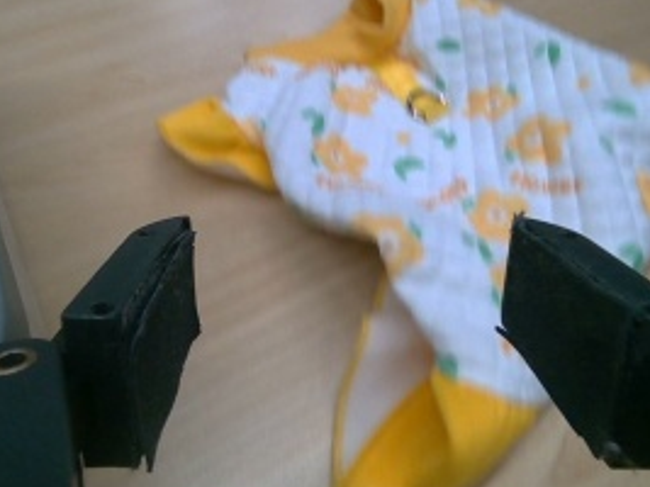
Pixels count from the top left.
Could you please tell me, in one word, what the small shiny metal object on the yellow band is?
Ring
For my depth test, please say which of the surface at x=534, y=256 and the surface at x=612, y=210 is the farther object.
The surface at x=612, y=210.
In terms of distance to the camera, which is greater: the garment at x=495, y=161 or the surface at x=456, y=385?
The garment at x=495, y=161.
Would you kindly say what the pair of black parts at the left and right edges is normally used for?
Gripping and picking up objects
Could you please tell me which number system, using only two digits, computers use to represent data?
The binary system
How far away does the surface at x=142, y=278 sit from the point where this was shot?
75 mm.
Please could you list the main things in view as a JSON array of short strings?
["flower-patterned garment", "gripper fingers", "wooden surface"]
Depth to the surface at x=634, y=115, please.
250 mm.
